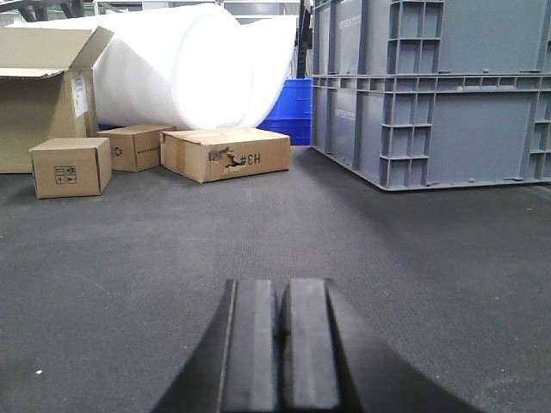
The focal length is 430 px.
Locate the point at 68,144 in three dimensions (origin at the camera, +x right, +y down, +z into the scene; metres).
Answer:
(-0.407, -0.092, 0.840)

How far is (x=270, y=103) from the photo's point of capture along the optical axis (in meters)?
1.41

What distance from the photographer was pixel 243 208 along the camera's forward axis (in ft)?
2.48

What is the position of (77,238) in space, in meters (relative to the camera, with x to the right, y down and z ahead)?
(-0.291, 0.069, 0.628)

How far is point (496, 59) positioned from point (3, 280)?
867 mm

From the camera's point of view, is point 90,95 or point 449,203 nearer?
point 449,203

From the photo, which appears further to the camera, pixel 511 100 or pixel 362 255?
pixel 511 100

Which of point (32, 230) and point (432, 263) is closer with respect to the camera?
point (432, 263)

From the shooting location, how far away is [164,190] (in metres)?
0.87

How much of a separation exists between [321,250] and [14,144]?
2.638ft

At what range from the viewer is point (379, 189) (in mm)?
863

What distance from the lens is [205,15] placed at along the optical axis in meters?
1.11

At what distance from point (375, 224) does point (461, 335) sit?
0.942 feet

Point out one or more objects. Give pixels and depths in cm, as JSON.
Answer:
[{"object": "blue bin", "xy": [288, 111], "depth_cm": 158.2}]

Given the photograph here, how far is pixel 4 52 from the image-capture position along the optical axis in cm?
109.2

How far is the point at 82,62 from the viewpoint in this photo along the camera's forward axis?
103.1 cm

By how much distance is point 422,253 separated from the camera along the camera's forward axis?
1.879 feet

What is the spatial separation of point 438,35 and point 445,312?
543mm
